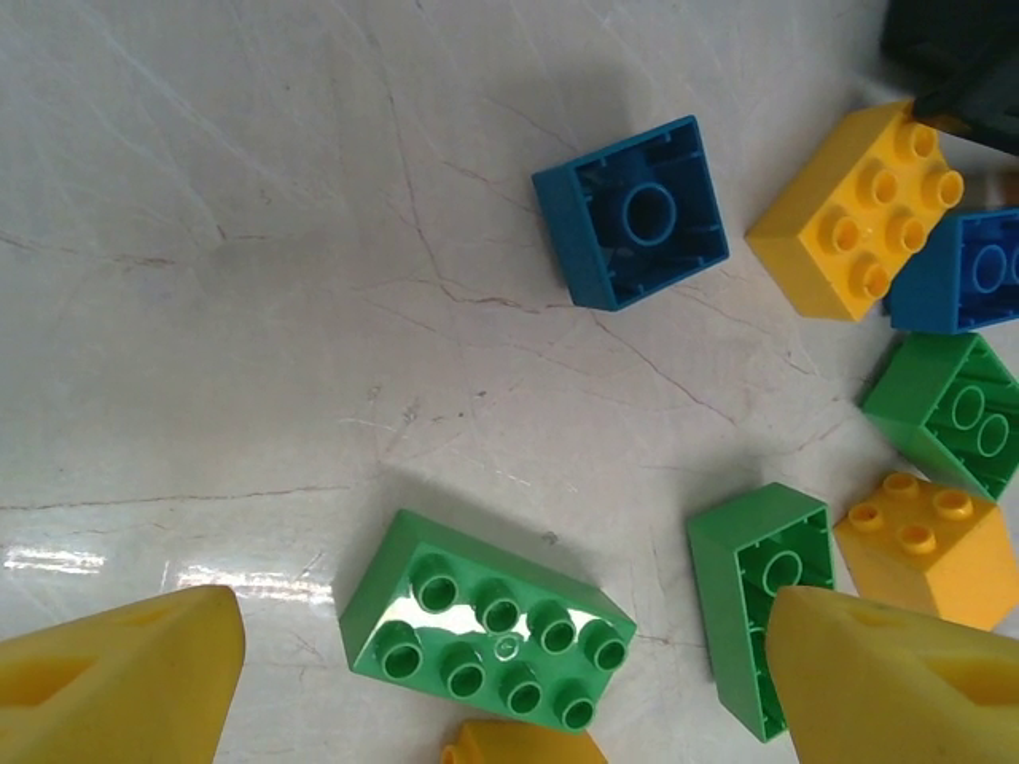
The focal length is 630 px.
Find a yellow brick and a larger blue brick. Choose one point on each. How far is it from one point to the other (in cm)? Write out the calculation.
Yellow brick: at (871, 191), depth ≈ 15.0 cm
Larger blue brick: at (631, 207), depth ≈ 13.8 cm
Gap in the image plane ≈ 6.1 cm
Depth gap = 15.0 - 13.8 = 1.2 cm
Straight-line distance = sqrt(gap in the image plane^2 + depth gap^2) = sqrt(6.1^2 + 1.2^2) = 6.2 cm
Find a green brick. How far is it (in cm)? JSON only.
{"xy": [451, 616], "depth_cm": 13.5}
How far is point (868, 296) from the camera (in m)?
0.155
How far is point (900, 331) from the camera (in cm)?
19.4
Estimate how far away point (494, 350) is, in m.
0.148
